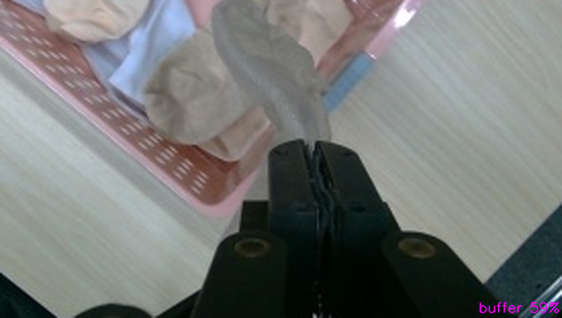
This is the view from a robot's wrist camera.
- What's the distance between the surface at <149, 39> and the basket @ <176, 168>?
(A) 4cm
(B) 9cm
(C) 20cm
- (B)
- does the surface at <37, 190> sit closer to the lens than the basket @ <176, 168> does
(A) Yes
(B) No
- (B)
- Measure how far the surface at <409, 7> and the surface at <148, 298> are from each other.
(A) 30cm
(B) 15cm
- (A)
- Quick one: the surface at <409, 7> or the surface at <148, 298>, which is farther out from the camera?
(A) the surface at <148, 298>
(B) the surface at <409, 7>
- (A)
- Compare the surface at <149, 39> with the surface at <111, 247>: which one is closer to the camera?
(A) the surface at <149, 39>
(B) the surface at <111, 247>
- (A)
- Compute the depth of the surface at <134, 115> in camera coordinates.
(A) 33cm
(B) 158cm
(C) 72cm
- (A)
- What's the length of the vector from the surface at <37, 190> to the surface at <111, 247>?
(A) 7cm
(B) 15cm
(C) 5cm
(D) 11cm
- (A)
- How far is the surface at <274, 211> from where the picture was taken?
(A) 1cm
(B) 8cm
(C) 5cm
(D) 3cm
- (B)
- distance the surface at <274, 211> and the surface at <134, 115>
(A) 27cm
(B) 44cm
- (A)
